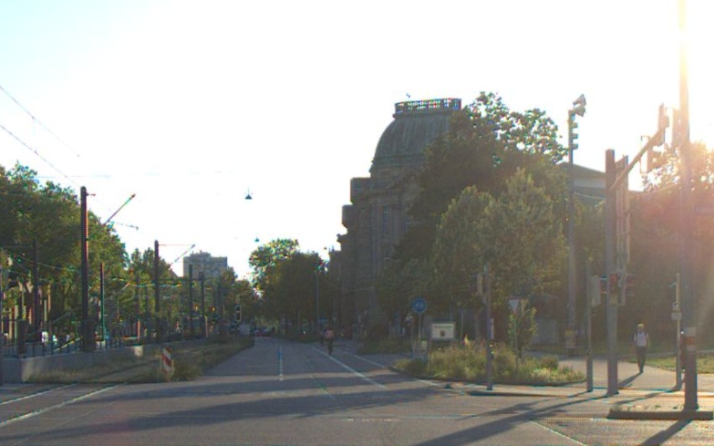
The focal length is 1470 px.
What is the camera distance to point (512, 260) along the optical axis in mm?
55417

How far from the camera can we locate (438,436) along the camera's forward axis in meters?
21.6

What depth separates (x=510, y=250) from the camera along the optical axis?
55.4 metres

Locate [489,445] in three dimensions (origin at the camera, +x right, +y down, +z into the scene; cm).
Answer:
(180, 288, 1991)

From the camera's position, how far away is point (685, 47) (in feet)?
90.3

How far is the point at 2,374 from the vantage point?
136 ft

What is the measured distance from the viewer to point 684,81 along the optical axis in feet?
90.2

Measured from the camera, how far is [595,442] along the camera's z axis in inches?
807

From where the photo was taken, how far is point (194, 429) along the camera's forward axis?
23.4 m

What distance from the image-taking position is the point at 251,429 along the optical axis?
23.3m
